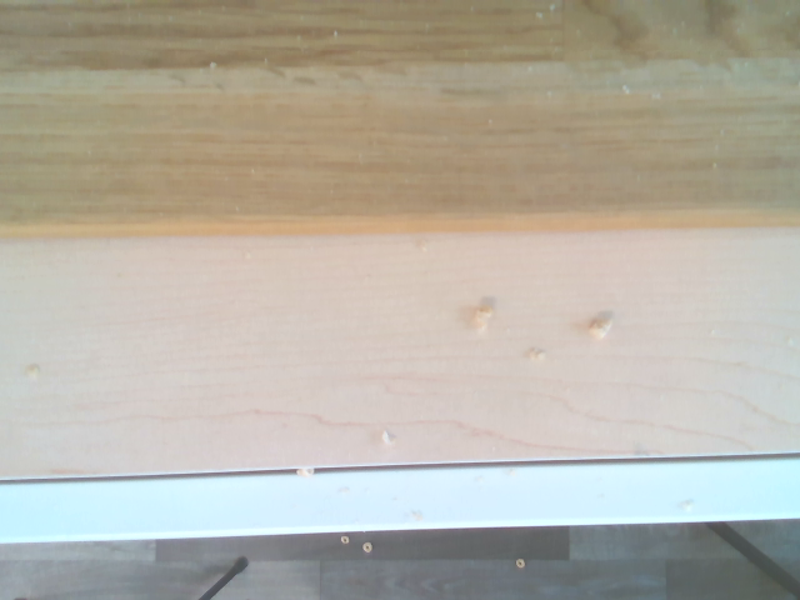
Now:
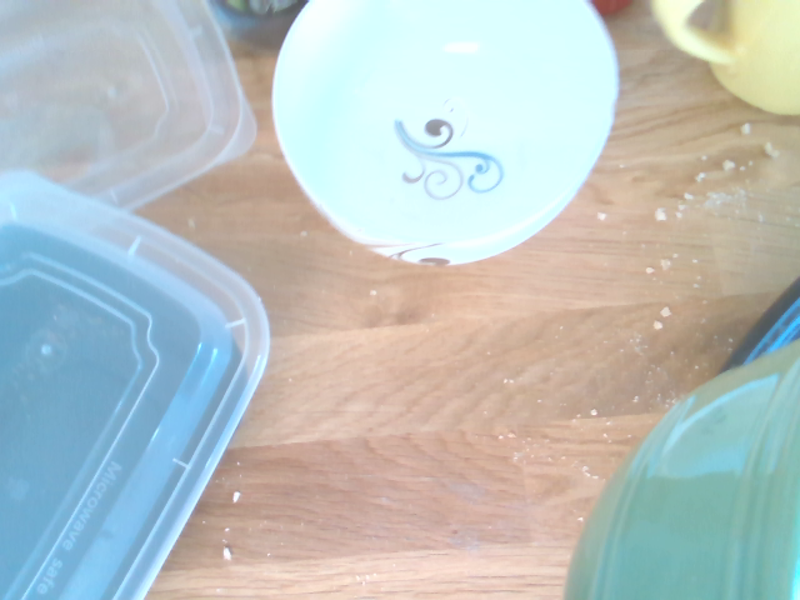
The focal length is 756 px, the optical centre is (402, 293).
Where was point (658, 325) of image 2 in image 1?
out of view
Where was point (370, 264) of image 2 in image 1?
out of view
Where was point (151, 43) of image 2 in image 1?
out of view
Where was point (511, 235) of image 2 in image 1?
out of view
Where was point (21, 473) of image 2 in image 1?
out of view
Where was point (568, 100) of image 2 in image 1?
out of view
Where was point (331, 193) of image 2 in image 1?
out of view
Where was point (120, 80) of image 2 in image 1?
out of view
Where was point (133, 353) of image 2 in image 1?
out of view
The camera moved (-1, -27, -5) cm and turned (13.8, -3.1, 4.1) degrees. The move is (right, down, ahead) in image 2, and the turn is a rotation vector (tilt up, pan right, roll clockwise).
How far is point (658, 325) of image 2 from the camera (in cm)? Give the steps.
In image 1: out of view, so can't triangulate
Estimated depth ≈ 33.7 cm
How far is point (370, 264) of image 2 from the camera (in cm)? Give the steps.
In image 1: out of view, so can't triangulate
Estimated depth ≈ 35.4 cm
